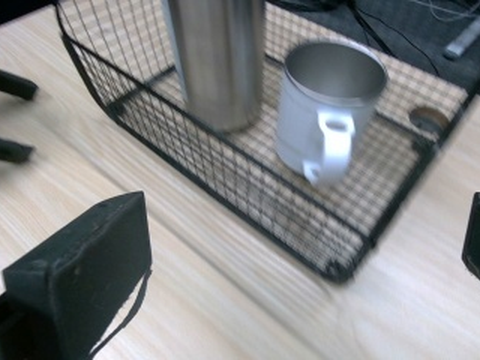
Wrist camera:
(1) how big is the cup lengthwise
(Unit: millimeters) No need to be exact.
Solution: 125 millimetres
(2) How wide should I open the fingers to get around the cup? (Unit: millimeters) No need to be exact.
Solution: 75 millimetres
